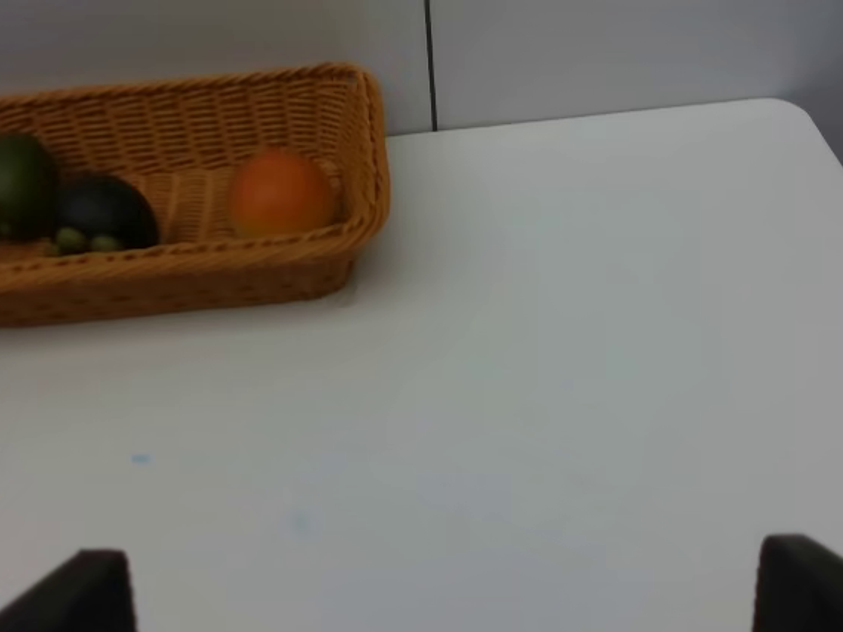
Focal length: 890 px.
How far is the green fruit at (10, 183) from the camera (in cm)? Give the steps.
Actual span ≈ 6.9 cm
Opposite edges: (3, 237), (18, 133)
Apparent span = √((18 − 3)² + (237 − 133)²) = 105 px
Distance from the camera = focal length × actual span / apparent span = 890 × 6.9 / 105 = 58.5 cm
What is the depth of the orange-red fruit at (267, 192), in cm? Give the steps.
Actual span ≈ 6.2 cm
Opposite edges: (231, 197), (330, 185)
Apparent span = √((330 − 231)² + (197 − 185)²) = 100 px
Distance from the camera = focal length × actual span / apparent span = 890 × 6.2 / 100 = 55.2 cm
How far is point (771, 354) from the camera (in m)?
0.50
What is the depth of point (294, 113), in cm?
63.0
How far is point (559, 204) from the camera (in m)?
0.61
